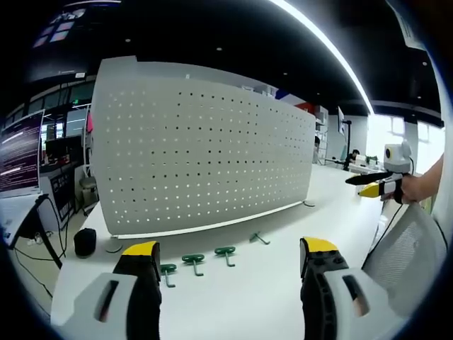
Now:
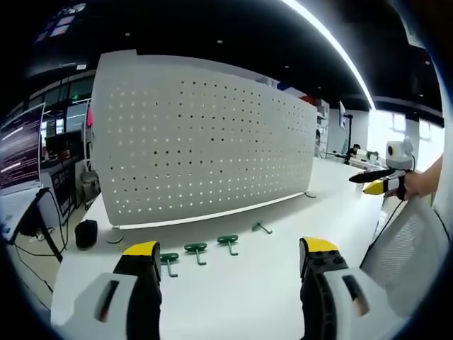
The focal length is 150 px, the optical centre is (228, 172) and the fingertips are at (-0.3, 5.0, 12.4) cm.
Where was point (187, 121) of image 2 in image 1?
[185, 132]
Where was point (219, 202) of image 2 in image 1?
[217, 213]
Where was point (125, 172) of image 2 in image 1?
[123, 183]
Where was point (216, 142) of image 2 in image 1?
[214, 154]
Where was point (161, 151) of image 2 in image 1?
[159, 163]
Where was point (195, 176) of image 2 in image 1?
[193, 187]
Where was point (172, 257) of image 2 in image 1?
[170, 268]
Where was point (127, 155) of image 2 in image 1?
[125, 166]
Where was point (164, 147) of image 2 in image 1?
[162, 158]
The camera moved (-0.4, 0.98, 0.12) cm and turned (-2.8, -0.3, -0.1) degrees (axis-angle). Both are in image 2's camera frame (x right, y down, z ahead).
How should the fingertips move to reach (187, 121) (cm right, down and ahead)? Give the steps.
In image 1: (185, 132)
Lens distortion: small
Without the rotation = (185, 132) rotated by (2.8, 0.3, 0.1) degrees = (185, 124)
Shift in y = 124 - 121 = 3 px, too small to triangulate
Depth: about 29.9 cm
Right of the camera: about -8.7 cm
Down from the camera: about -11.0 cm
From the fingertips = (right, down, depth) - fingertips = (-8.7, -11.0, 29.9) - (-0.3, 5.0, 12.4) = (-8.4, -16.0, 17.5) cm
Between the fingers? no
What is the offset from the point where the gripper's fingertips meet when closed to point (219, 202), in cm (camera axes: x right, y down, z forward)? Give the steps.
In image 1: (217, 213)
Lens distortion: small
Without the rotation = (217, 213) rotated by (2.8, 0.3, 0.1) degrees = (218, 205)
Shift in y = 205 - 202 = 3 px, too small to triangulate
Depth: about 39.2 cm
Right of the camera: about -2.4 cm
Down from the camera: about 8.0 cm
From the fingertips = (right, down, depth) - fingertips = (-2.4, 8.0, 39.2) - (-0.3, 5.0, 12.4) = (-2.1, 3.0, 26.8) cm
Between the fingers? no
